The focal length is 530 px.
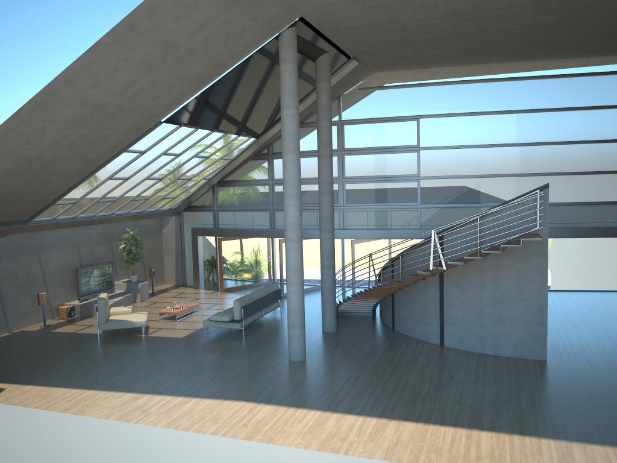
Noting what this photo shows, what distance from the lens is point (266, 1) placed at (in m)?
9.51

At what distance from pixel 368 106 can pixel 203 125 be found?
5.78m

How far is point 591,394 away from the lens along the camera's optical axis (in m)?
9.22

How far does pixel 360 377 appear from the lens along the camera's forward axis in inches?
406

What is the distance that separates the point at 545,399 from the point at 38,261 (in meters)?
13.5

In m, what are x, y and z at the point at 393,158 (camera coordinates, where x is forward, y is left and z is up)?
(16.68, -2.64, 2.29)

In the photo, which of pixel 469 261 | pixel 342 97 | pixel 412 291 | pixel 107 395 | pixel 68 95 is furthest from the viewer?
pixel 342 97

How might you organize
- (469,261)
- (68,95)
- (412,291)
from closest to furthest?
(68,95)
(469,261)
(412,291)

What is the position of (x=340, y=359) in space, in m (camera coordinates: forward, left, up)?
(11.46, -0.68, -2.73)

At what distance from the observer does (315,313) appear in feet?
51.3

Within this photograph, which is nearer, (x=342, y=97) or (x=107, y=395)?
(x=107, y=395)

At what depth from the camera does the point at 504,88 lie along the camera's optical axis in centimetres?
1582

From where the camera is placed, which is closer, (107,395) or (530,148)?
(107,395)

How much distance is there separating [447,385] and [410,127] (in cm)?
900

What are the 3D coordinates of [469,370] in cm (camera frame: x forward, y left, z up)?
(1055, -317, -274)

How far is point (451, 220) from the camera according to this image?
16.4 m

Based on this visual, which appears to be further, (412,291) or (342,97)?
(342,97)

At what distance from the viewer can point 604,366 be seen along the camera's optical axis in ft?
34.6

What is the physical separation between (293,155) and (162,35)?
346cm

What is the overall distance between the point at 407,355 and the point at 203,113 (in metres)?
7.28

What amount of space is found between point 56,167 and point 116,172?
6.35 ft

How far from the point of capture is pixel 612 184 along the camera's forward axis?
15547 mm

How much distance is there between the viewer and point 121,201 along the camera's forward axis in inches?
622
